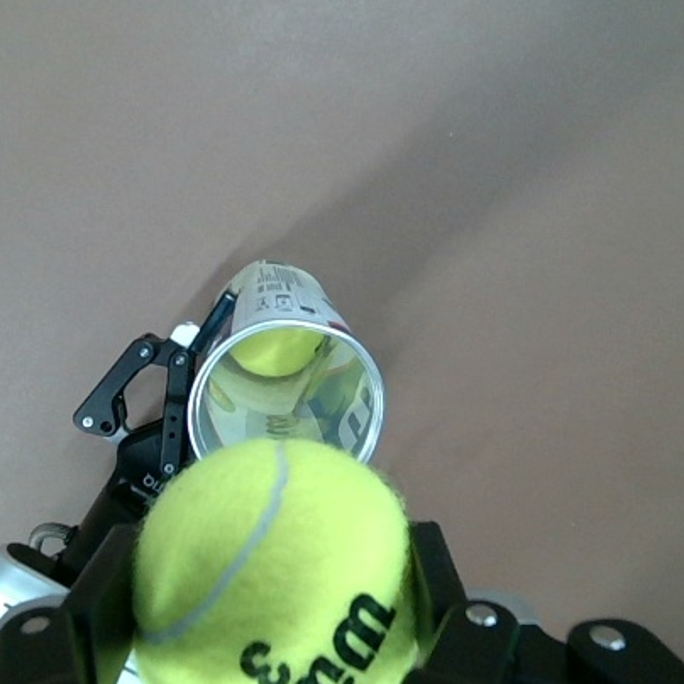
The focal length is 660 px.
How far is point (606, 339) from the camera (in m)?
0.477
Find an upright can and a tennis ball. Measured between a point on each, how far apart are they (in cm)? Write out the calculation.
Upright can: at (283, 386), depth ≈ 38.3 cm
Tennis ball: at (271, 552), depth ≈ 12.0 cm
Difference across the image ≈ 1.2 cm
Depth difference = 38.3 − 12.0 = 26.3 cm
Distance = √(difference across the image² + depth difference²) = √(1.2² + 26.3²) = 26.3 cm
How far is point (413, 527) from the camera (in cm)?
14.8
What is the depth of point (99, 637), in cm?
12.0
